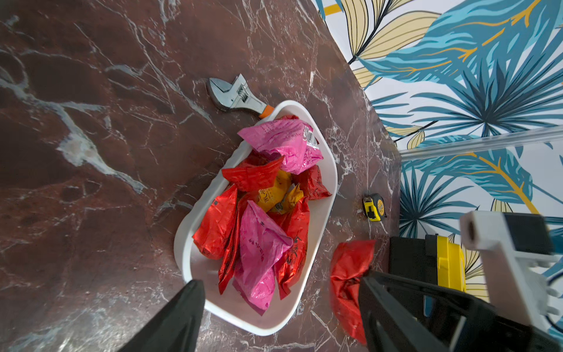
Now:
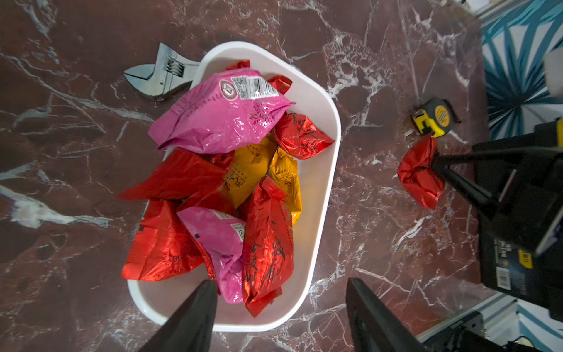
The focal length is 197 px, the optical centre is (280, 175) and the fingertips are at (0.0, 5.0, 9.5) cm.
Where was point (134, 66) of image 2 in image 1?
[216, 78]
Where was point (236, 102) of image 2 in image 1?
[304, 143]
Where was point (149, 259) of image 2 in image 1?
[212, 231]
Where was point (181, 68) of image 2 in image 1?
[245, 97]
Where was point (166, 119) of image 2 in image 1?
[257, 131]
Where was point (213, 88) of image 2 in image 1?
[300, 128]
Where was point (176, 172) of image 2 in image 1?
[265, 170]
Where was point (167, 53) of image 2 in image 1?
[243, 82]
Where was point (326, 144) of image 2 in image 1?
[327, 194]
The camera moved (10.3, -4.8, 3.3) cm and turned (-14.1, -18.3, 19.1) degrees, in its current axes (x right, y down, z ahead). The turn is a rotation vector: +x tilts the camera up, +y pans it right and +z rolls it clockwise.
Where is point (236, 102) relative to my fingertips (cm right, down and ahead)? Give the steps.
Match in image 1: (304, 143)
Lens distortion: small
Corrected for the turn = (304, 143) rotated by (14.1, 18.3, -19.1) degrees = (353, 66)
Disparity in x = 353 - 236 = 117 px
Pixels from centre = 353 - 280 = 73 px
Depth = (focal length * move right - pixels from centre * move ahead) / disparity = (197 * 10.3 - 73 * 3.3) / 117 = (2029.1 - 240.9) / 117 = 1788.2 / 117 = 15.3 cm
Right of the camera ≈ -3.4 cm
Down from the camera ≈ -5.3 cm
From the fingertips = (right, down, depth) - fingertips = (-3.4, -5.3, 15.3) - (0.0, 5.0, 9.5) = (-3.4, -10.3, 5.8) cm
Would the fingertips close on that exact spot? no
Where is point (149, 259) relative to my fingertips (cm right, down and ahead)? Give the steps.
Match in image 1: (212, 231)
Lens distortion: small
Corrected for the turn = (212, 231) rotated by (14.1, 18.3, -19.1) degrees = (290, 188)
Disparity in x = 290 - 149 = 141 px
Pixels from centre = 290 - 280 = 10 px
Depth = (focal length * move right - pixels from centre * move ahead) / disparity = (197 * 10.3 - 10 * 3.3) / 141 = (2029.1 - 33) / 141 = 1996.1 / 141 = 14.2 cm
Right of the camera ≈ -9.5 cm
Down from the camera ≈ 5.7 cm
From the fingertips = (right, down, depth) - fingertips = (-9.5, 5.7, 14.2) - (0.0, 5.0, 9.5) = (-9.5, 0.7, 4.7) cm
Would the fingertips close on that exact spot? no
